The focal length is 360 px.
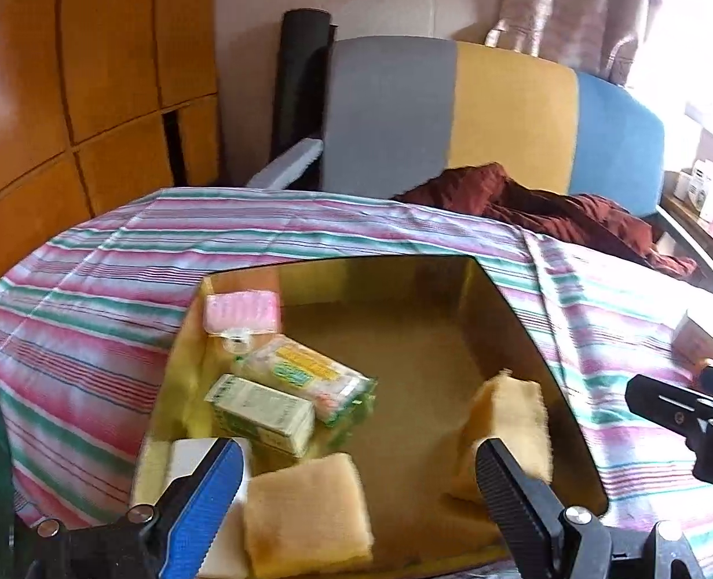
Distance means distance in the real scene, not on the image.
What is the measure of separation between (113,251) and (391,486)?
54.6cm

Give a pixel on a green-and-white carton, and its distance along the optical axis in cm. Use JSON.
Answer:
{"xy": [262, 422], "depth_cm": 21.3}

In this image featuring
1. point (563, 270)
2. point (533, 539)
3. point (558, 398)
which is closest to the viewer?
point (533, 539)

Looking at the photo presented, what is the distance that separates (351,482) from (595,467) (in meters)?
0.15

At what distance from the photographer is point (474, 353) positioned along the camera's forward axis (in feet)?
1.03

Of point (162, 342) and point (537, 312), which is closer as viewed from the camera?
point (162, 342)

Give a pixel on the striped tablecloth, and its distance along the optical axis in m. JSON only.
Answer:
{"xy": [76, 309], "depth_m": 0.367}

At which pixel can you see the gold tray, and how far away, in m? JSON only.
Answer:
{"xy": [505, 309], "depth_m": 0.290}

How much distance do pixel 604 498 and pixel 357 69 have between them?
112.8cm

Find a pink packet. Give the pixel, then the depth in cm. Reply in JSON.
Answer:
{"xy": [244, 312], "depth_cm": 31.5}

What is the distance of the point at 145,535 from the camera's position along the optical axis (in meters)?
0.06

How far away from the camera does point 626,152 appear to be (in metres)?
0.83

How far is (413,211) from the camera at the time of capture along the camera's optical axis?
21.70 inches

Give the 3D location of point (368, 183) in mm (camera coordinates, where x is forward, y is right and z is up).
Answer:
(1070, 37, 330)

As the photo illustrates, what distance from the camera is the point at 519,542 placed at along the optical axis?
0.213ft

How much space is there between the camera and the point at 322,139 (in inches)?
41.07

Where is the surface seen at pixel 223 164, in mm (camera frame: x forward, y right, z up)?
(1357, -548, 539)

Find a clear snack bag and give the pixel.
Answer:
(308, 381)

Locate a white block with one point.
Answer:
(192,457)

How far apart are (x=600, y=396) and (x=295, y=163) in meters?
0.81

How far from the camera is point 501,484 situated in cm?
8.2

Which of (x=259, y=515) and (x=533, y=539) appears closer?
(x=533, y=539)

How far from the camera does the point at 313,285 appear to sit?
357 mm
